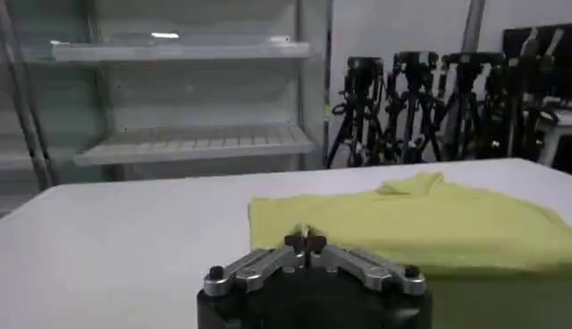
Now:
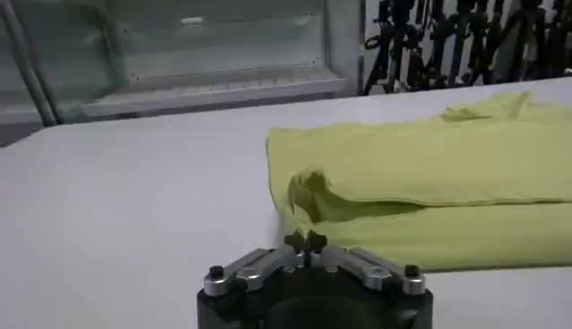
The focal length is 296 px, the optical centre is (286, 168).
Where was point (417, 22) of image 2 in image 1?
[374, 98]
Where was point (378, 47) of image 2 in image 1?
[344, 113]
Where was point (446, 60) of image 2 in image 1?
[400, 127]
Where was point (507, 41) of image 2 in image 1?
[450, 114]
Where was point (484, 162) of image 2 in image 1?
[397, 236]
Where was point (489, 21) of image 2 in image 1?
[434, 97]
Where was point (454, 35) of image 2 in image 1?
[405, 109]
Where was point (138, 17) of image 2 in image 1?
[131, 76]
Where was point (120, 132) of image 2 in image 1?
[118, 195]
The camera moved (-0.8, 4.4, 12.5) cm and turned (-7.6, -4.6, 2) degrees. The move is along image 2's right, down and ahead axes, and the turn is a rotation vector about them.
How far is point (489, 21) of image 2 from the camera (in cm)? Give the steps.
Match in image 1: (434, 97)
Lens distortion: small
Corrected for the turn = (434, 97) rotated by (7.6, 4.6, -2) degrees = (469, 43)
Parallax in y = 43 - 21 = 22 px
Pixels from centre = 43 - 168 = -125 px
Depth = (focal length × move down - pixels from centre × move ahead) / parallax = (296 × 4.4 - (-125) × 12.5) / 22 = (1302.4 - (-1562.5)) / 22 = 2864.9 / 22 = 130.2 cm
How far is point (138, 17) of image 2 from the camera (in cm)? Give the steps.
Match in image 1: (131, 76)
Lens distortion: small
Corrected for the turn = (131, 76) rotated by (7.6, 4.6, -2) degrees = (150, 41)
Parallax in y = 41 - 17 = 24 px
Pixels from centre = 41 - 168 = -127 px
Depth = (focal length × move down - pixels from centre × move ahead) / parallax = (296 × 4.4 - (-127) × 12.5) / 24 = (1302.4 - (-1587.5)) / 24 = 2889.9 / 24 = 120.4 cm
